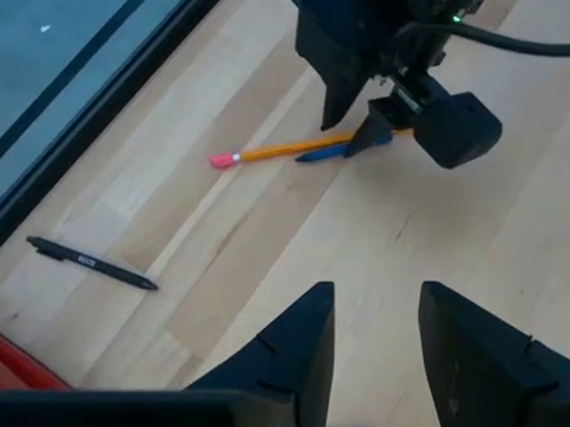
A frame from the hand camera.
distance gripper fingertips→the blue stick near <319, 155>? Reply in plain English. It measures 31.1 centimetres.
Forward distance along the gripper's axis, fingertips to the pencil near <283, 150>? Reply in plain English. 31.8 centimetres forward.
What is the lateral distance, with direction, from the gripper tips to the pencil near <283, 150>? Reply in plain English. Maybe 5.9 centimetres left.
how far forward along the tool axis is the black pen near <92, 264> relative to the finger tips
Reply in plain English. Roughly 26.7 centimetres.
